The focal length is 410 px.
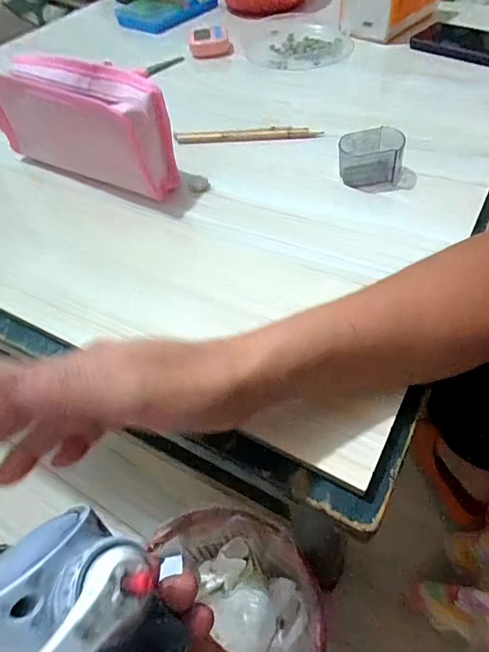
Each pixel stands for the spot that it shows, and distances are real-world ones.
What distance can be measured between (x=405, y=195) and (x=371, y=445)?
0.251 metres

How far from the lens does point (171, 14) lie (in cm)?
73.1

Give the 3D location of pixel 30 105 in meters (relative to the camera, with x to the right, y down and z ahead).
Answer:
(-0.195, -0.202, 0.402)

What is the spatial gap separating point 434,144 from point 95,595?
0.469 metres

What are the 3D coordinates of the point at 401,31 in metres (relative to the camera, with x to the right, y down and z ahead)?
(0.235, -0.434, 0.614)

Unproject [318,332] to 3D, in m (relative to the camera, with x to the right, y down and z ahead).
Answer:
(0.038, 0.004, 0.206)

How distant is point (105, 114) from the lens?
35.1 centimetres

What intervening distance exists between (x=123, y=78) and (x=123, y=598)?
0.398m

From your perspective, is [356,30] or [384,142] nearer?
[384,142]

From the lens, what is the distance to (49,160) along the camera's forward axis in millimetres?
452

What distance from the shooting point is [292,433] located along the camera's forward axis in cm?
24.1

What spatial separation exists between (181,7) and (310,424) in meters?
0.794

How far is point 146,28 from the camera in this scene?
0.720 meters

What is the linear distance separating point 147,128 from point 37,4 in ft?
5.379

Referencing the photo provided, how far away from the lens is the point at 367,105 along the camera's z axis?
477 mm

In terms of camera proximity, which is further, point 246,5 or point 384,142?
point 246,5

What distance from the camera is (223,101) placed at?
1.712ft

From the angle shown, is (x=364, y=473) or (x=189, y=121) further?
(x=189, y=121)

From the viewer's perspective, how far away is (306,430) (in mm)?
241

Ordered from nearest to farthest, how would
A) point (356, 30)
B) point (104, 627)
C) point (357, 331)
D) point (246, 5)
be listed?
point (104, 627)
point (357, 331)
point (356, 30)
point (246, 5)

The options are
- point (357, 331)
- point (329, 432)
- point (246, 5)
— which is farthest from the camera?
point (246, 5)

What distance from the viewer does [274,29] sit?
644 millimetres

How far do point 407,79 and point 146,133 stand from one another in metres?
0.361
